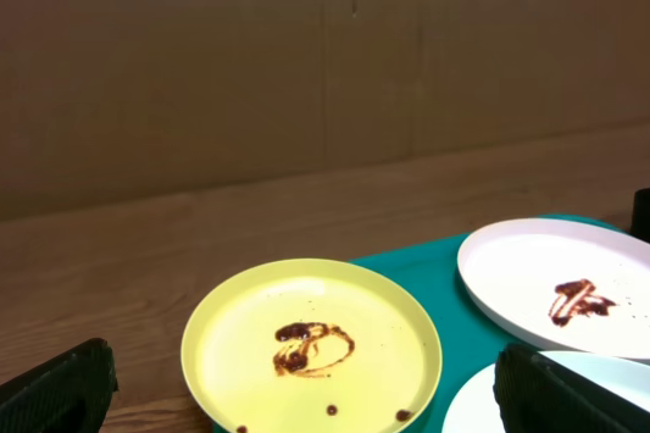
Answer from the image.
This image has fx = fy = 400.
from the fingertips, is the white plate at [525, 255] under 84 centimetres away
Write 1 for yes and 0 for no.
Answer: 1
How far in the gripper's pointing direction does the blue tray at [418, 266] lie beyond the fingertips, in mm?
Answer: 260 millimetres.
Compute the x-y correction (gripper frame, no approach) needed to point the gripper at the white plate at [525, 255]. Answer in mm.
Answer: 215 millimetres to the right / 129 millimetres down.
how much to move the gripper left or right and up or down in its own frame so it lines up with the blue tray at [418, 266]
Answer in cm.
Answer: 11.2 centimetres to the right / 14.0 centimetres down.
